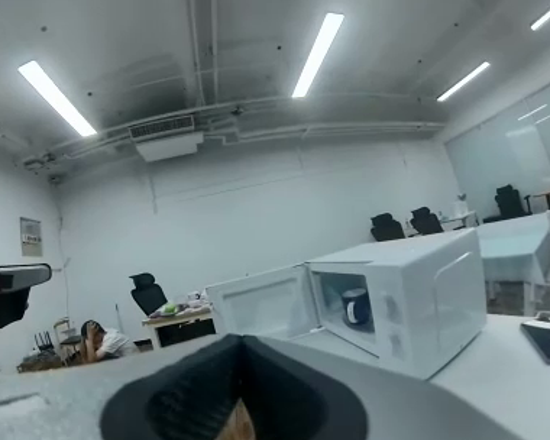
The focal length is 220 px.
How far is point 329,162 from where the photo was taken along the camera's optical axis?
4.188 m

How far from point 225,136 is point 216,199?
3.432 ft

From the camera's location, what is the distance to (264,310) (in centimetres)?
75.0

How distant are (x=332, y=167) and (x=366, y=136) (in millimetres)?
1242

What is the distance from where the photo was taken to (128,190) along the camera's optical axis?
3.301m

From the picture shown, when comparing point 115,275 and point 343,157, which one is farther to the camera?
point 343,157

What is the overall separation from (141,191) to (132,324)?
2.333 metres

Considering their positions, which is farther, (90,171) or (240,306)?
(90,171)

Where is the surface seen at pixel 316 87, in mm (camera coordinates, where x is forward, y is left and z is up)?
(4042, -880, 2635)

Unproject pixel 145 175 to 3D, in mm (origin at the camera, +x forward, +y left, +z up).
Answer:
(3404, 2261, 803)

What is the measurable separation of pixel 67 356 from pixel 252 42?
5.582 metres

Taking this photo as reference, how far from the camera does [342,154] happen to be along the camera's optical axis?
169.09 inches

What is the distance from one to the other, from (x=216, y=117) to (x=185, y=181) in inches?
46.93

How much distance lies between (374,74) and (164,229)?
198.87 inches

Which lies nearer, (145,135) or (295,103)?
(145,135)

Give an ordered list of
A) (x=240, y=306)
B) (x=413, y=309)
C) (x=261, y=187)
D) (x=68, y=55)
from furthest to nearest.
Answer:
(x=261, y=187) > (x=68, y=55) > (x=240, y=306) > (x=413, y=309)

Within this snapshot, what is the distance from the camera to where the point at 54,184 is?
9.391 ft

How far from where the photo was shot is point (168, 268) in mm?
3266

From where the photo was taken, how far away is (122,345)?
167.7cm

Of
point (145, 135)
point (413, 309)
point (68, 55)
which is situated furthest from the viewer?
point (145, 135)

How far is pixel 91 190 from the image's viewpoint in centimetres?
314.3

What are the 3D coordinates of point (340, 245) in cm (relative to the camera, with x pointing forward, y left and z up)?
(393.7, -119.7, -45.2)

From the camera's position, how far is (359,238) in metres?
4.039
